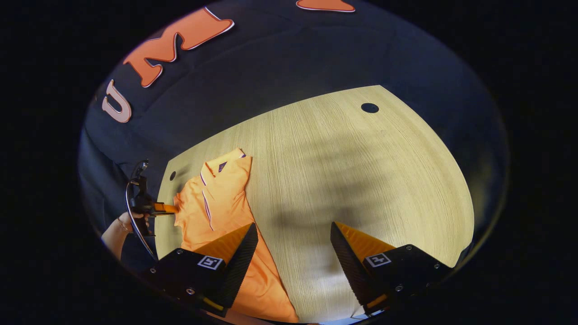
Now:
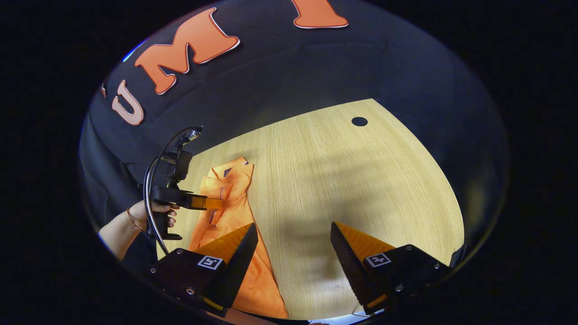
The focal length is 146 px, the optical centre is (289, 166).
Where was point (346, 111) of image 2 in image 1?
[354, 97]
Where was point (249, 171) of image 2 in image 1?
[246, 165]
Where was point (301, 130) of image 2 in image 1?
[305, 117]
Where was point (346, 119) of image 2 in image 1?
[355, 105]
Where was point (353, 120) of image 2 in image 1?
[362, 106]
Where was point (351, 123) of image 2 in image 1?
[360, 109]
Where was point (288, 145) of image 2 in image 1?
[290, 134]
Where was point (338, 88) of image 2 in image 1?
[344, 71]
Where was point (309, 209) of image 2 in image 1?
[320, 209]
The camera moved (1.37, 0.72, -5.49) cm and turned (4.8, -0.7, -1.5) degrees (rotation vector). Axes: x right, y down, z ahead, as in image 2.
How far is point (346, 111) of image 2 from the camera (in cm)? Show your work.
Same point in image 1: (354, 97)
Lens distortion: too large to triangulate
Depth ≈ 47.0 cm
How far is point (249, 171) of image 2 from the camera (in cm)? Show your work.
Same point in image 1: (246, 165)
Lens distortion: small
Corrected for the turn = (246, 165) rotated by (-4.8, 0.7, 1.5) degrees = (248, 176)
Disparity in y = 176 − 171 = 5 px, too small to triangulate
Depth ≈ 42.3 cm
